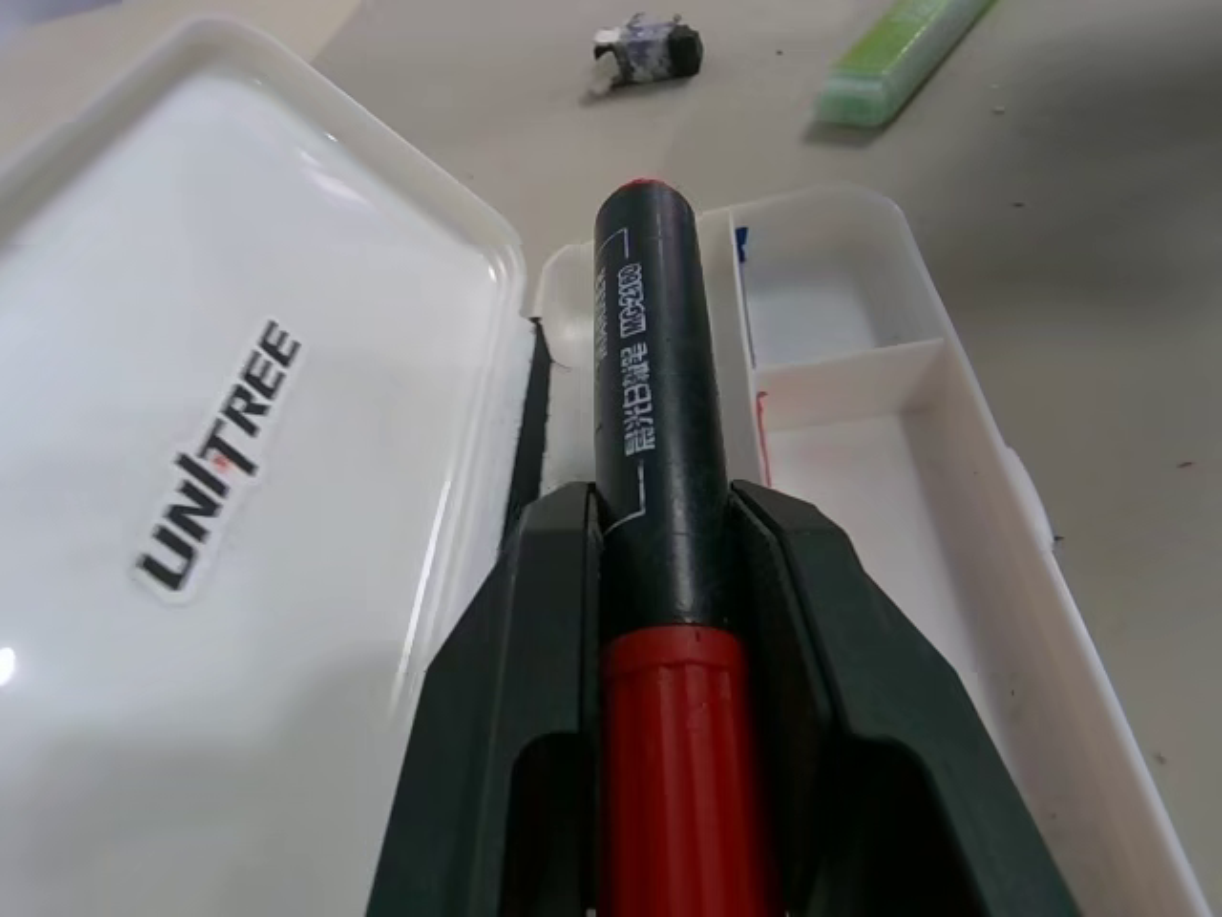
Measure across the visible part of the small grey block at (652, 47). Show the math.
True size ≈ 3.9 cm
Edges: (595, 56), (700, 40)
Size in pixels = √((700 - 595)² + (56 - 40)²) = 106 px
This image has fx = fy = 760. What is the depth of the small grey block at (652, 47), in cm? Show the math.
Distance from the camera = focal length × true size / size in pixels = 760 × 3.9 / 106 = 28.0 cm
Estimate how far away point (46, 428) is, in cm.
10.6
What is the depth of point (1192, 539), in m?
0.116
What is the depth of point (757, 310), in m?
0.175
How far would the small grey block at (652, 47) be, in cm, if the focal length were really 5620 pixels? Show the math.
Distance from the camera = focal length × true size / size in pixels = 5620 × 3.9 / 106 = 206.8 cm
